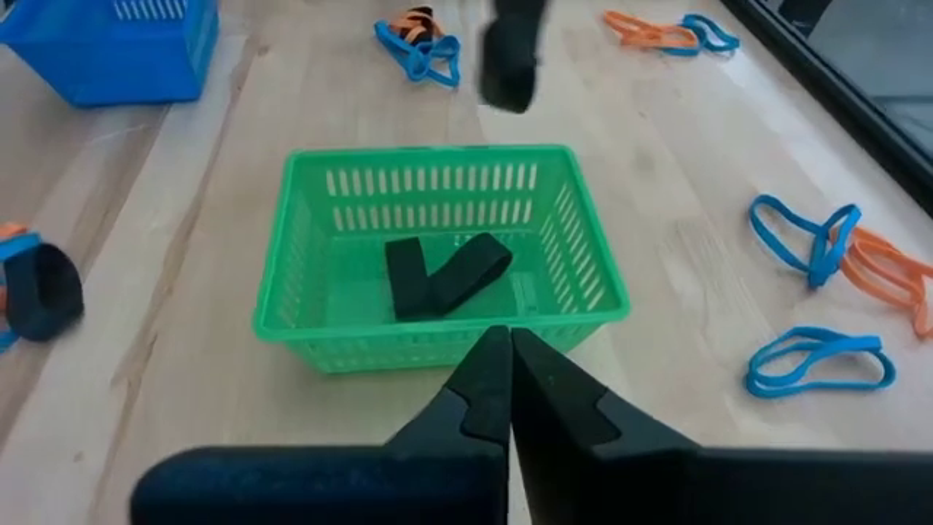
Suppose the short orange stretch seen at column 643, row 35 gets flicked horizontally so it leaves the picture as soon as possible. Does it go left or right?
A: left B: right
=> B: right
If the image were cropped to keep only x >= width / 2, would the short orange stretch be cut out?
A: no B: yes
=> A: no
